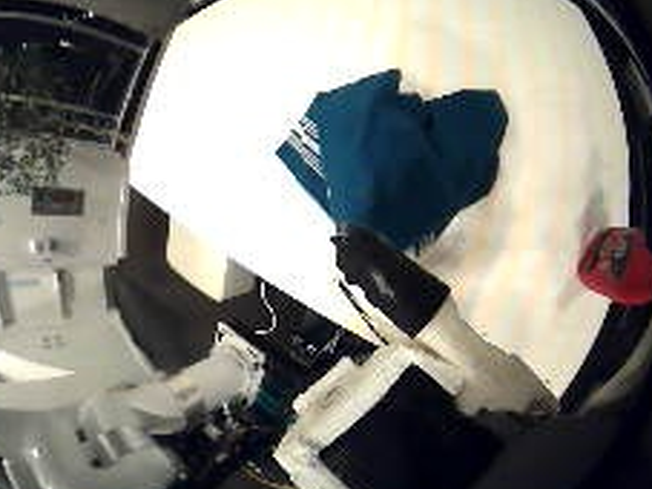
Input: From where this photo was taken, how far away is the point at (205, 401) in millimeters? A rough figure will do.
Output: 306 millimeters
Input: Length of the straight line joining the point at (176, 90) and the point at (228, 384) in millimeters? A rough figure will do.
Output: 1010 millimeters
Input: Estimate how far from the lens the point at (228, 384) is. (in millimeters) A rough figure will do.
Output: 358 millimeters
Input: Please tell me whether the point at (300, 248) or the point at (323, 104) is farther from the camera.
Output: The point at (300, 248)
